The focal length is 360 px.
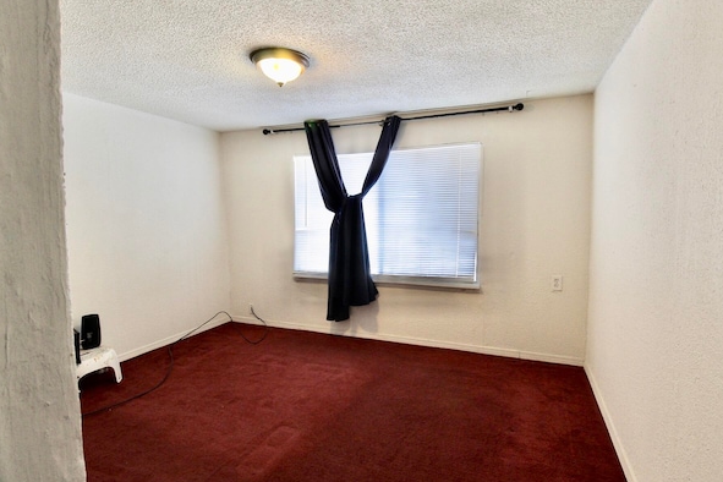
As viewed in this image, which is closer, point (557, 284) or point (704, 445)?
point (704, 445)

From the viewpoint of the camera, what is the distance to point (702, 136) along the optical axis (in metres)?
1.11

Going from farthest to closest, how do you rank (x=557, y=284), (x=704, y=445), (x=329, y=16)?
1. (x=557, y=284)
2. (x=329, y=16)
3. (x=704, y=445)

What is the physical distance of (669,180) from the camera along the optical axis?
1.33 meters

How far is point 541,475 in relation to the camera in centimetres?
173

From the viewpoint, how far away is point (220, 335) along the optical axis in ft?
12.9

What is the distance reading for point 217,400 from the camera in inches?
99.8

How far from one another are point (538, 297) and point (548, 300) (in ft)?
0.26

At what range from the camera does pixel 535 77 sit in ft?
8.23

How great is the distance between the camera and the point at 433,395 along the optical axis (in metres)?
2.53

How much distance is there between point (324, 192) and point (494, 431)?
2.54 m

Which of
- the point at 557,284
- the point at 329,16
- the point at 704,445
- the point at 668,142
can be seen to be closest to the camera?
the point at 704,445

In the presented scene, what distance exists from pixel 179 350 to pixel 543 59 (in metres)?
3.89

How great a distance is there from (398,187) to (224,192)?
217 cm

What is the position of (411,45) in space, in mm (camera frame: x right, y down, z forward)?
(291, -1121, 2055)

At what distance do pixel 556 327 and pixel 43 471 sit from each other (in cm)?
333

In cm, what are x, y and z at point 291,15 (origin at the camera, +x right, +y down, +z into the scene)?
(-34, -110, 176)

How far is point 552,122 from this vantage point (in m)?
2.94

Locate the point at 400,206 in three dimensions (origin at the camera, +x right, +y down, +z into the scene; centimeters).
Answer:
(38, -34, 345)

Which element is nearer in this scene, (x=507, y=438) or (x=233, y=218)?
(x=507, y=438)

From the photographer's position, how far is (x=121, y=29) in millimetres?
1901

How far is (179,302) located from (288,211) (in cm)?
150
